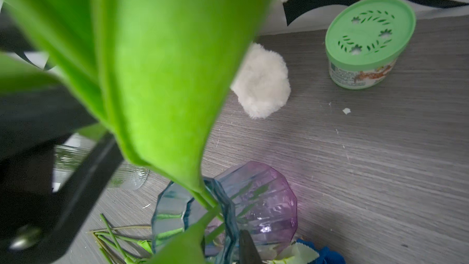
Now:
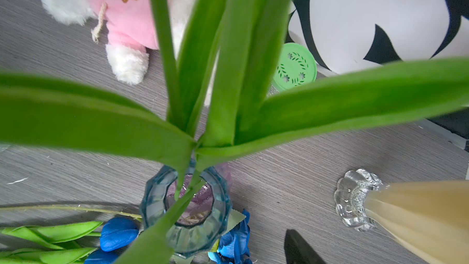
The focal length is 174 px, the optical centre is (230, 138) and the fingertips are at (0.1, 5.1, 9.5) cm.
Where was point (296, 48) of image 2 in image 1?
[365, 6]
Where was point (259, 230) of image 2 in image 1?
out of view
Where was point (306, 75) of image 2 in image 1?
[394, 30]
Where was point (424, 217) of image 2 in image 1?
out of view
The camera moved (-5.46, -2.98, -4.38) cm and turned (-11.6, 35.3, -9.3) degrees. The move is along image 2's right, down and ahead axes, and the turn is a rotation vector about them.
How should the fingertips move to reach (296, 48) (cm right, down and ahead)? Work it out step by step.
Same point in image 1: (365, 6)
Lens distortion: small
Without the rotation = (365, 6) rotated by (11.6, -35.3, 9.3) degrees = (265, 2)
Shift in y = 2 − 48 = -46 px
Pixels from centre = 2 − 138 = -136 px
Depth = (focal length × move down − pixels from centre × move ahead) / shift = (174 × (-2.98) − (-136) × (-4.38)) / (-46) = (-518.52 − 595.68) / (-46) = -1114.2 / (-46) = 24.2 cm
Right of the camera ≈ 9.2 cm
Down from the camera ≈ -11.6 cm
Offset = (right, down, depth) − fingertips = (9.2, -11.6, 24.2) − (0.1, 5.1, 9.5) = (9.1, -16.7, 14.7) cm
Between the fingers? no
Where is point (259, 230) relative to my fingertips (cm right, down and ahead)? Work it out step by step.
Same point in image 1: out of view, so can't triangulate
Estimated depth ≈ 26.5 cm
Right of the camera ≈ 4.5 cm
Down from the camera ≈ 13.1 cm
Offset = (right, down, depth) − fingertips = (4.5, 13.1, 26.5) − (0.1, 5.1, 9.5) = (4.4, 8.0, 17.0) cm
Between the fingers? no
